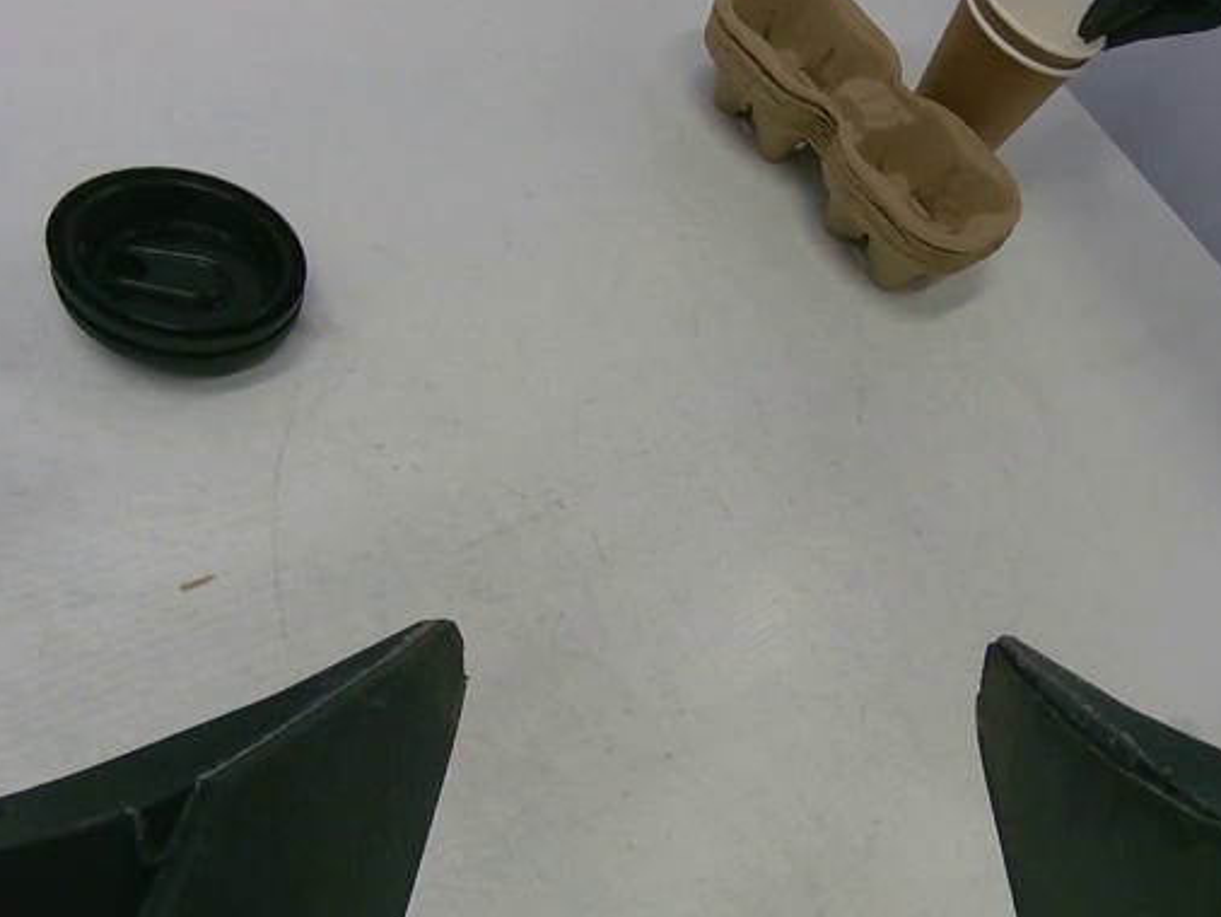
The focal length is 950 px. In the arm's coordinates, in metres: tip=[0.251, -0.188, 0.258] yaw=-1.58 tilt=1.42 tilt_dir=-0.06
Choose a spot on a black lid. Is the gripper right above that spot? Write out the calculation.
Black lid: pixel (177, 266)
Going straight down, the gripper lands at: (498, 895)
Gap right in the image ≈ -0.169 m
Gap up in the image ≈ 0.228 m
Image right, in the arm's axes = (cos(yaw), sin(yaw)) = (cos(-1.58), sin(-1.58)) = (-0.009, -1.000)
Image up, in the arm's axes = (-sin(yaw), cos(yaw)) = (1.000, -0.009)
Move = gap right * image right + gap up * image up = -0.169 * (-0.009, -1.000) + 0.228 * (1.000, -0.009) = (0.230, 0.167) m
Target = tip + move = (0.251, -0.188) + (0.230, 0.167) = (0.481, -0.021) m
Length of the move = sqrt(0.230^2 + 0.167^2) = 0.284 m
Lined up (within 0.02 m)? 0.284 >= 0.02, so no
